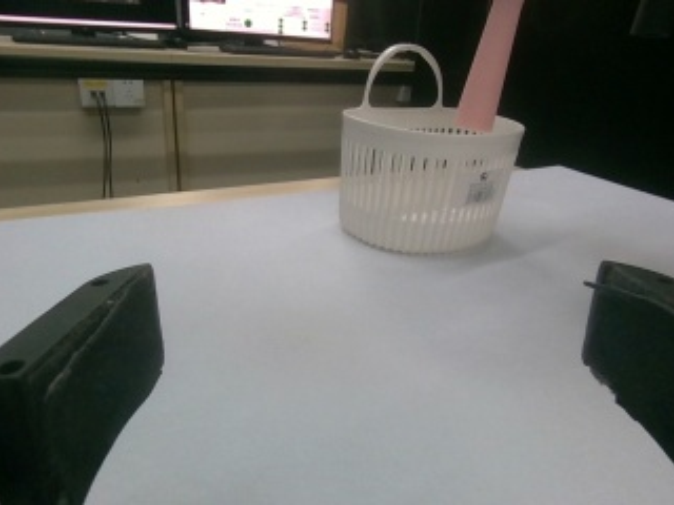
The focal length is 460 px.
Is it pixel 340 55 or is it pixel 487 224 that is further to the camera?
pixel 340 55

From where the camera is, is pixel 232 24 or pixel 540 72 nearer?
pixel 540 72

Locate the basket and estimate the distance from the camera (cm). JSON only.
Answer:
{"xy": [428, 179], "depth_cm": 34.3}

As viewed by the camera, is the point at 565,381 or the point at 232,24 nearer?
the point at 565,381

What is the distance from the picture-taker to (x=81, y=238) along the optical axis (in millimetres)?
351

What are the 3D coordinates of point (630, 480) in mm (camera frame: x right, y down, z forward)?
(125, 98, 196)

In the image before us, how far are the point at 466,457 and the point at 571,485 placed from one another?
0.043 m

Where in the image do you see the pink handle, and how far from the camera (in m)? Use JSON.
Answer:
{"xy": [493, 57], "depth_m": 0.335}

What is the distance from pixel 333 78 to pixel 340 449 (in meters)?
1.554

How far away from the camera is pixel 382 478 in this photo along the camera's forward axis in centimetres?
18.7

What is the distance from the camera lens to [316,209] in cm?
44.6

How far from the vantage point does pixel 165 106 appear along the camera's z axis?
1363mm

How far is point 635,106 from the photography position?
38.45 inches

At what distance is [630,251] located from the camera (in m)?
0.420

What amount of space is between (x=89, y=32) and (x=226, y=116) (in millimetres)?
550

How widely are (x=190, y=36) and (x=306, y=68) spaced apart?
48.3cm

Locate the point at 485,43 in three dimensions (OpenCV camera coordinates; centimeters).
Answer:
(10.9, -15.4, 33.8)

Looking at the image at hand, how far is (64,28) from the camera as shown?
4.807ft

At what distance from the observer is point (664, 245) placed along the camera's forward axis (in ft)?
1.442
